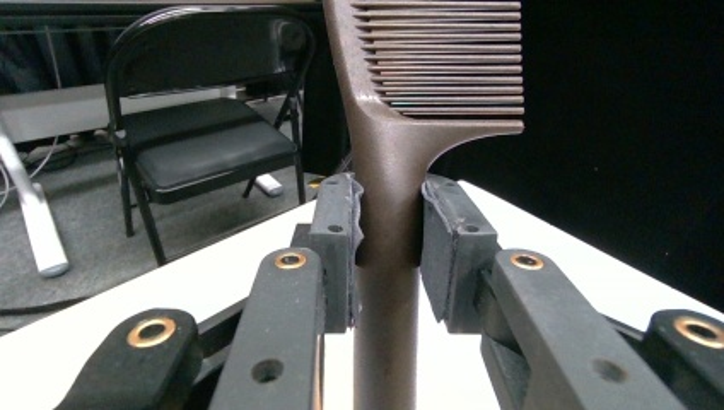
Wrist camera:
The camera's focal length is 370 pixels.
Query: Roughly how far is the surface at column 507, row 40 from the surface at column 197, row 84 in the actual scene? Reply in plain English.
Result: Taking depth into account, the surface at column 507, row 40 and the surface at column 197, row 84 are 81.2cm apart.
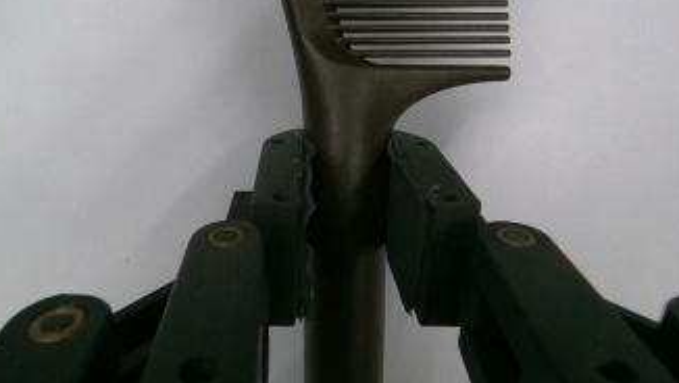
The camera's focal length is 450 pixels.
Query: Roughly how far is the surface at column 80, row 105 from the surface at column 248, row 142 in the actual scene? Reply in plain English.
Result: Taking depth into account, the surface at column 80, row 105 and the surface at column 248, row 142 are 5.2cm apart.
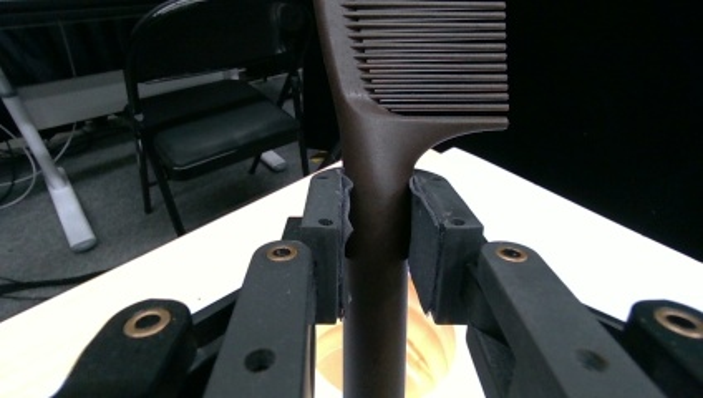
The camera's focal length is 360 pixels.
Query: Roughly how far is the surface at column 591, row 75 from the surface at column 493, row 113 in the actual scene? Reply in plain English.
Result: Taking depth into account, the surface at column 591, row 75 and the surface at column 493, row 113 are 98.7cm apart.
